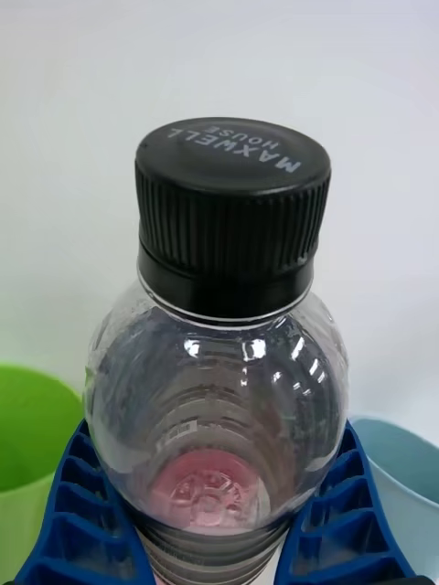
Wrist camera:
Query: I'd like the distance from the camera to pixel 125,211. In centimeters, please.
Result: 34.6 cm or so.
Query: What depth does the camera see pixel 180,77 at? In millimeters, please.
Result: The camera is 322 mm from pixel 180,77.
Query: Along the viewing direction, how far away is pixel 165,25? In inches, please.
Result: Roughly 12.1 in.
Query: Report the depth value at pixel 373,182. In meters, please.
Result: Approximately 0.399 m.
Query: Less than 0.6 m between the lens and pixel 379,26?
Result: Yes
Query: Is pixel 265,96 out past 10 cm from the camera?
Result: Yes
